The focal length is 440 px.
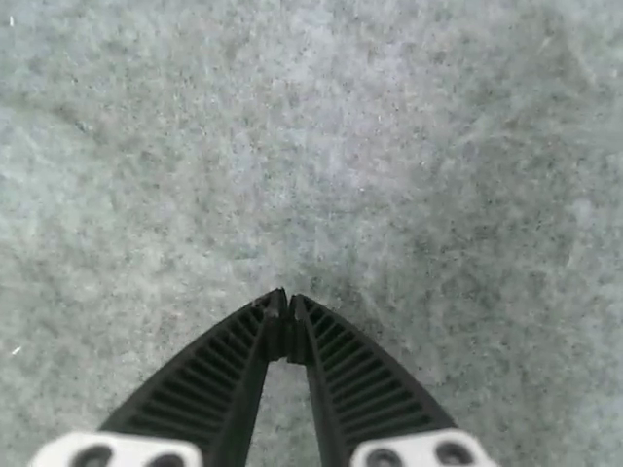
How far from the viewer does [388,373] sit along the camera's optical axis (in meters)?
0.096

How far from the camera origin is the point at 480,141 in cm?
14.5

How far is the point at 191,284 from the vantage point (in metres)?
0.136

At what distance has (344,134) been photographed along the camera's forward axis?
0.143 m

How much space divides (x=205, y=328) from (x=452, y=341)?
0.251ft

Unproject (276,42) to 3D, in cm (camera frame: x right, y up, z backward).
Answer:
(-1.4, 6.3, -14.6)

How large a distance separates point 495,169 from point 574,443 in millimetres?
89

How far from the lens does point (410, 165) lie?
0.469 ft

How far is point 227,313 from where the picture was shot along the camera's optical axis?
136 millimetres

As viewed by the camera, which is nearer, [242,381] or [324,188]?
[242,381]

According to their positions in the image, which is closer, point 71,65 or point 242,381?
point 242,381

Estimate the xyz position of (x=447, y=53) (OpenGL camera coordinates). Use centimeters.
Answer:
(4.3, 6.1, -14.8)

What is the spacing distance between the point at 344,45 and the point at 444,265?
8.0 centimetres

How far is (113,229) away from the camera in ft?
0.450

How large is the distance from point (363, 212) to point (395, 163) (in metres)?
0.019

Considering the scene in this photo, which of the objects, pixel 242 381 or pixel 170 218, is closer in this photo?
pixel 242 381

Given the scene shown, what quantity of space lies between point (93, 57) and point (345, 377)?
0.417 ft

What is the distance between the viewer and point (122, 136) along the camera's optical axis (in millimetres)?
140

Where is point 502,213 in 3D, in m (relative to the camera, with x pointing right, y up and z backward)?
(0.059, 0.007, -0.143)

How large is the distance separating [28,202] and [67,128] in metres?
0.026

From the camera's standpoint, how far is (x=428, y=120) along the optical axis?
0.476ft
